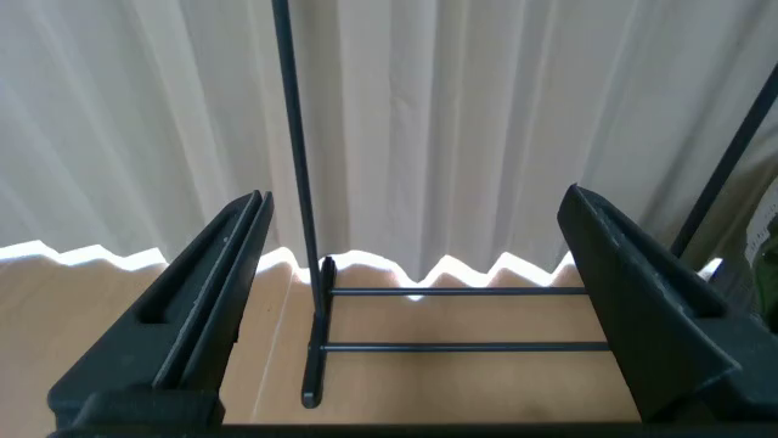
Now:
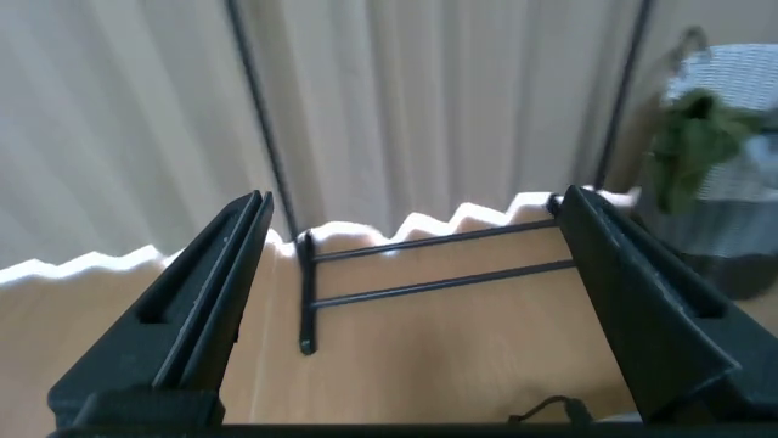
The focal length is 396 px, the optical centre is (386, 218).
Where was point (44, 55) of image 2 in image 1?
[67, 34]
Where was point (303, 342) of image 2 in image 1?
[305, 394]
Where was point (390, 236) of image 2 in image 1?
[419, 279]
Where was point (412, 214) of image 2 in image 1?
[446, 257]
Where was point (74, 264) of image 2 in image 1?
[78, 254]
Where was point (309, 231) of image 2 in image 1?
[329, 258]
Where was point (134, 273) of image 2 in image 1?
[138, 274]
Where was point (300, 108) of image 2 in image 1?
[341, 126]
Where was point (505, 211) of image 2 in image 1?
[551, 269]
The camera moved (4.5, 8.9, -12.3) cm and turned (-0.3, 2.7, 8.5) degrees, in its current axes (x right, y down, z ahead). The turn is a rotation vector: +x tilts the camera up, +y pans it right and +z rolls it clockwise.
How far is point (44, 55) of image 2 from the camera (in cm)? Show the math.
In image 1: (67, 34)
Lens distortion: small
Corrected for the turn = (67, 34) rotated by (0.3, -2.7, -8.5) degrees = (9, 76)
Disparity in x = 9 - 44 = -35 px
Pixels from centre = 9 - 386 = -377 px
Depth = (focal length * move right - pixels from centre * move ahead) / disparity = (396 * 4.5 - (-377) * (-12.3)) / (-35) = (1782 - 4637.1) / (-35) = -2855.1 / (-35) = 81.6 cm
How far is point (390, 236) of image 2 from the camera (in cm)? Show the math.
In image 1: (419, 279)
Lens distortion: small
Corrected for the turn = (419, 279) rotated by (0.3, -2.7, -8.5) degrees = (409, 273)
Disparity in y = 273 - 236 = 37 px
Pixels from centre = 273 - 218 = 55 px
Depth = (focal length * move down - pixels from centre * move ahead) / disparity = (396 * 8.9 - 55 * (-12.3)) / 37 = (3524.4 - (-676.5)) / 37 = 4200.9 / 37 = 113.5 cm
